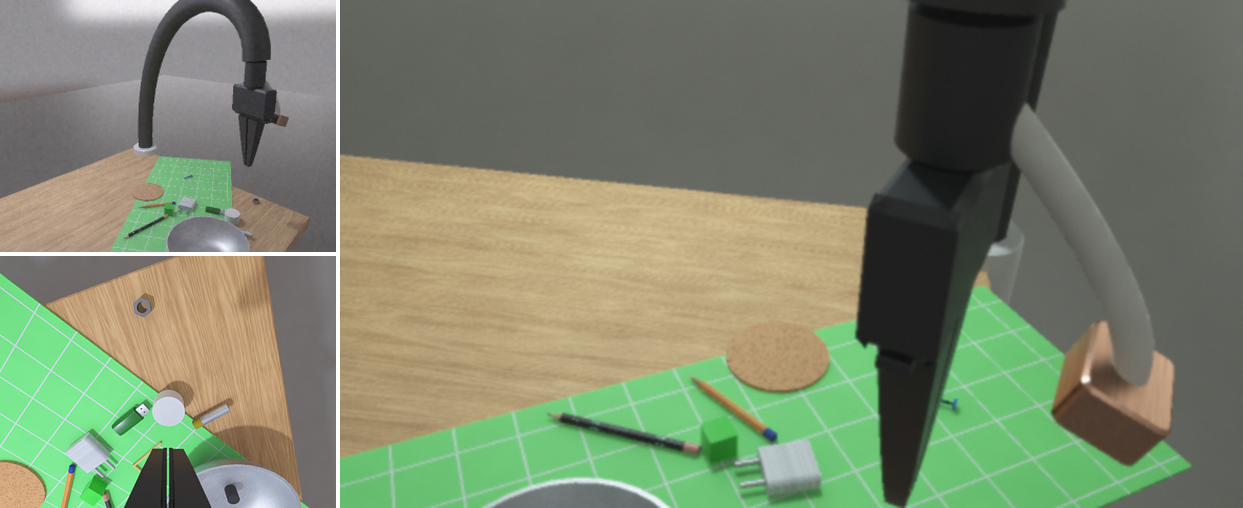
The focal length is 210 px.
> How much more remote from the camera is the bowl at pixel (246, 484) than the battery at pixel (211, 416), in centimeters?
3.8
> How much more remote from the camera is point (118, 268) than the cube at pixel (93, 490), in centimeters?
49.9
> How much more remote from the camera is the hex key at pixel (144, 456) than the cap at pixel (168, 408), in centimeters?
4.0
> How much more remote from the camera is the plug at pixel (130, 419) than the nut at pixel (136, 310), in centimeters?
3.4
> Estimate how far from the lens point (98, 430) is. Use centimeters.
25.4
